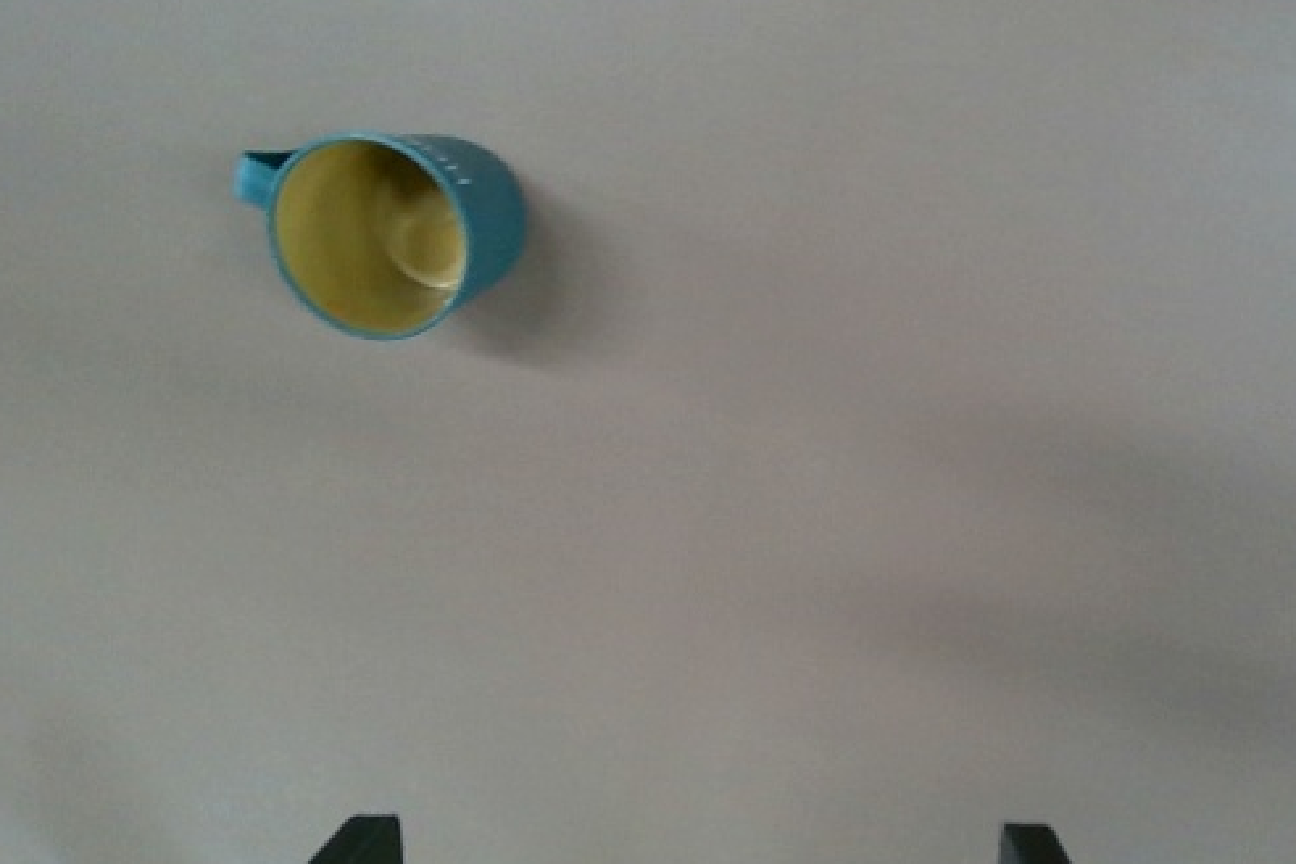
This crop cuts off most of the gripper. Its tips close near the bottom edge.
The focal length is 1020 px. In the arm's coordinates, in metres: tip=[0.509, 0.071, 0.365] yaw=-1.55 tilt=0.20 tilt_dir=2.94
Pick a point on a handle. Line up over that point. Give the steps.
Handle: pixel (259, 164)
Going straight down, the gripper lands at: (782, 362)
Error right in the picture ≈ -0.214 m
Error up in the picture ≈ 0.099 m
Picture right, in the arm's axes = (cos(yaw), sin(yaw)) = (cos(-1.55), sin(-1.55)) = (0.021, -1.000)
Picture up, in the arm's axes = (-sin(yaw), cos(yaw)) = (1.000, 0.021)
Move = error right × picture right + error up × picture up = -0.214 × (0.021, -1.000) + 0.099 × (1.000, 0.021) = (0.095, 0.216) m
Goal = tip + move = (0.509, 0.071) + (0.095, 0.216) = (0.604, 0.287) m
Length of the move = √(0.095² + 0.216²) = 0.236 m
Lined up before moving (within 0.02 m)? 0.236 ≥ 0.02, so no
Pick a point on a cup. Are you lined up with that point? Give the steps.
Cup: pixel (393, 230)
Going straight down, the gripper lands at: (782, 362)
Error right in the picture ≈ -0.190 m
Error up in the picture ≈ 0.066 m
Picture right, in the arm's axes = (cos(yaw), sin(yaw)) = (cos(-1.55), sin(-1.55)) = (0.021, -1.000)
Picture up, in the arm's axes = (-sin(yaw), cos(yaw)) = (1.000, 0.021)
Move = error right × picture right + error up × picture up = -0.190 × (0.021, -1.000) + 0.066 × (1.000, 0.021) = (0.062, 0.191) m
Goal = tip + move = (0.509, 0.071) + (0.062, 0.191) = (0.571, 0.262) m
Length of the move = √(0.062² + 0.191²) = 0.201 m
Lined up (within 0.02 m)? 0.201 ≥ 0.02, so no
